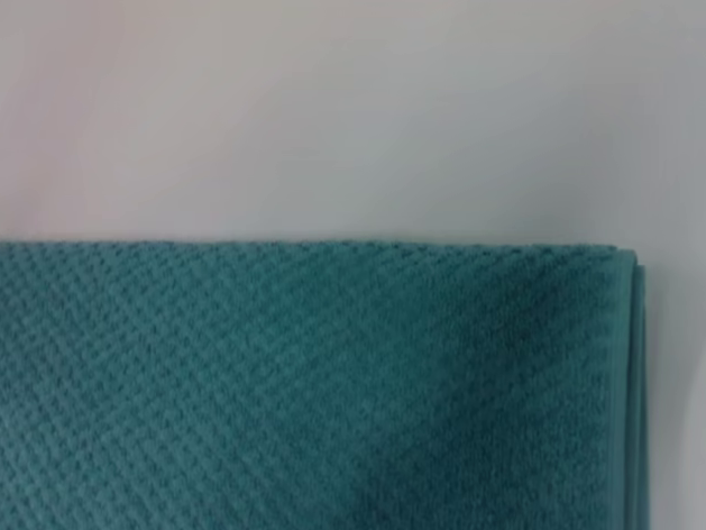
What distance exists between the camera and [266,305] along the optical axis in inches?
11.36

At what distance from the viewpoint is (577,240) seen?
282 millimetres

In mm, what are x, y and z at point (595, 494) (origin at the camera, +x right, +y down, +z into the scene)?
(87, 82, 255)

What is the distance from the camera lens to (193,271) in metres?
0.297

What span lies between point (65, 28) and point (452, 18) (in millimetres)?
184

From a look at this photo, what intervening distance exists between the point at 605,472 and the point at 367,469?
8.7 centimetres

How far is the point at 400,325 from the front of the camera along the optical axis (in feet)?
0.913

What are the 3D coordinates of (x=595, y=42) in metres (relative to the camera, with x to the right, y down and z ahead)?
(0.101, -0.093, 0.296)

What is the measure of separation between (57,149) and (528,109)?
0.213 m

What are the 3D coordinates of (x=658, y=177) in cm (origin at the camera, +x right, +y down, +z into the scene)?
(12.1, -3.5, 28.2)

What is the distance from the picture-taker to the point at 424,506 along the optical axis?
26.7cm

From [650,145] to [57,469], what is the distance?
276 millimetres

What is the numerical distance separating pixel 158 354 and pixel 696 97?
0.800 feet

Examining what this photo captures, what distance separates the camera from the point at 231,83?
0.317m

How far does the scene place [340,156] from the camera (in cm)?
30.2

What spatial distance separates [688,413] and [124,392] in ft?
0.728

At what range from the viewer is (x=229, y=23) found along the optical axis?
1.058 feet

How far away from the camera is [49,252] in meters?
0.305
